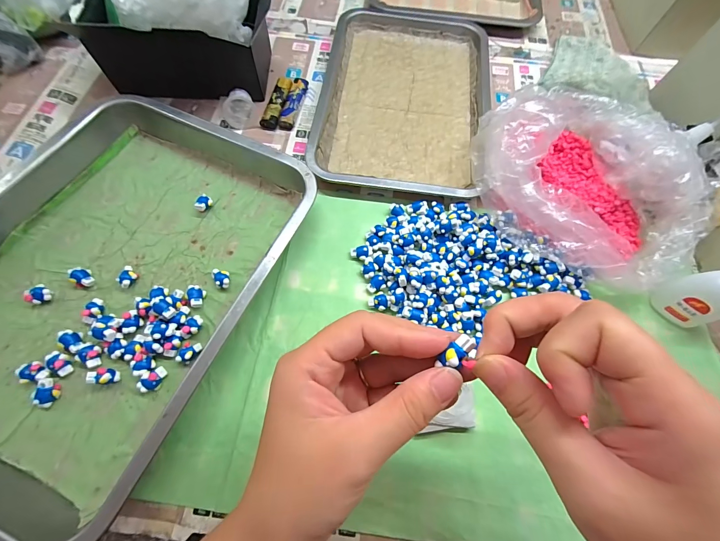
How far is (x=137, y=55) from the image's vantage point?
1.161 feet

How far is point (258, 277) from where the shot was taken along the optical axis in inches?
10.42

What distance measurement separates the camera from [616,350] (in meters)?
0.11

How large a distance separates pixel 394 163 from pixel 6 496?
0.43 metres

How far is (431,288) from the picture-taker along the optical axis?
0.30 metres

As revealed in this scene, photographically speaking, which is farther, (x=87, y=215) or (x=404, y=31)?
(x=404, y=31)

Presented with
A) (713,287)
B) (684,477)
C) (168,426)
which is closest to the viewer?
(684,477)

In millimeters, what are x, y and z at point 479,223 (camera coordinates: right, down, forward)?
(125, -50, 333)

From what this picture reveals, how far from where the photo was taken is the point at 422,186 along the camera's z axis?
344 mm

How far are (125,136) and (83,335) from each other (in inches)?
8.75

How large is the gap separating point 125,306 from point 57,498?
0.15 meters

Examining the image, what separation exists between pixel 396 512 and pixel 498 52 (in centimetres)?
57.9

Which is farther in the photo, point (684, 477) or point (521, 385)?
point (521, 385)

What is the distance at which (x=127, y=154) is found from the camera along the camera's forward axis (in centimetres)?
35.4

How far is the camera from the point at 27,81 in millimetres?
371

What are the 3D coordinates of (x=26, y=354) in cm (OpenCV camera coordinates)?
(-28.2, 7.1, 26.7)

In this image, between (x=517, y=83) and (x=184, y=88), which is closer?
(x=184, y=88)

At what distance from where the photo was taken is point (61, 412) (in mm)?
257

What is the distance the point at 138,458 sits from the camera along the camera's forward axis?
20.9 cm

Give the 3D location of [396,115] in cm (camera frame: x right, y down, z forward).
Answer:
(4.7, -19.9, 40.6)

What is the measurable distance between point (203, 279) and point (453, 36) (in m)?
0.48

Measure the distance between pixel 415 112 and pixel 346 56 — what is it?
0.446 feet

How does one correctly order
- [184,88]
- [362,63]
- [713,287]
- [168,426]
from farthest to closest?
[362,63] > [184,88] > [713,287] > [168,426]
